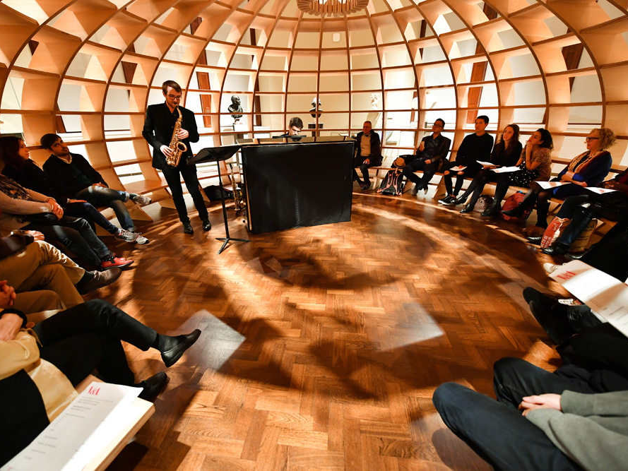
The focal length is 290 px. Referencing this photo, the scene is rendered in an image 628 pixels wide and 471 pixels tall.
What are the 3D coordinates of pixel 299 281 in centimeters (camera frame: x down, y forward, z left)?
(42, 262, 14)

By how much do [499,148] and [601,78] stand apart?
123 cm

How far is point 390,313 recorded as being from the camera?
7.27 ft

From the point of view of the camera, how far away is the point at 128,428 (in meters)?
0.96

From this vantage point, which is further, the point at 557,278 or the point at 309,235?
the point at 309,235

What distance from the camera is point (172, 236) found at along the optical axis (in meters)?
3.57

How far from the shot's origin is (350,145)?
11.9ft

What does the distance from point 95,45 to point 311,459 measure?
15.5ft

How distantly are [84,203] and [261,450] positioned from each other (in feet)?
10.1

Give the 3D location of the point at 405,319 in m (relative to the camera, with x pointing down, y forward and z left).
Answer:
(0.62, 2.15, -0.67)

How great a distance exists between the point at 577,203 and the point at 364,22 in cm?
453

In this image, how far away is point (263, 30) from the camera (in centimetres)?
533

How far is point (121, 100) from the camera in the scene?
725 cm

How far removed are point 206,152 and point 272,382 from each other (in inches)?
80.7

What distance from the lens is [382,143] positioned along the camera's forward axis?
20.6 feet

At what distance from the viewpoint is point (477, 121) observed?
463 cm

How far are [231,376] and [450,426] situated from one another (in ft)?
3.78

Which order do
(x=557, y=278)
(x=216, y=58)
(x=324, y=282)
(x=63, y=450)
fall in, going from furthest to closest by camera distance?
(x=216, y=58)
(x=324, y=282)
(x=557, y=278)
(x=63, y=450)

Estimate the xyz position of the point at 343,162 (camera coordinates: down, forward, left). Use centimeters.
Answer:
(-93, 369, -37)

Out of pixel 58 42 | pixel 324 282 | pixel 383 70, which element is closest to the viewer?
pixel 324 282

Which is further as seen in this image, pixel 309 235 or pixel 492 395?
pixel 309 235

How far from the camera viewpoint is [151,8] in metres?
3.65

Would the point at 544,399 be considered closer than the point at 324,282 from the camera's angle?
Yes
